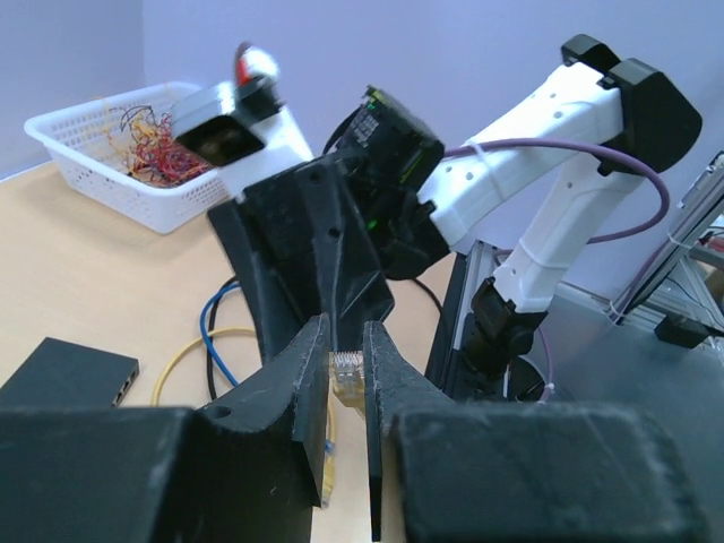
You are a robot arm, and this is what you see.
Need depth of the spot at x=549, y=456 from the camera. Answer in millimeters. 31 mm
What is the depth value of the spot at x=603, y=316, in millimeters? 829 mm
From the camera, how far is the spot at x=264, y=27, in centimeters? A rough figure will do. 77 cm
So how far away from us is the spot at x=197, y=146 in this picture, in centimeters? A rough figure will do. 26 cm
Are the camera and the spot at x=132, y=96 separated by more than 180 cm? no
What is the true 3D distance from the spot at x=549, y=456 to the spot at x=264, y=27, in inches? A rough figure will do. 35 in
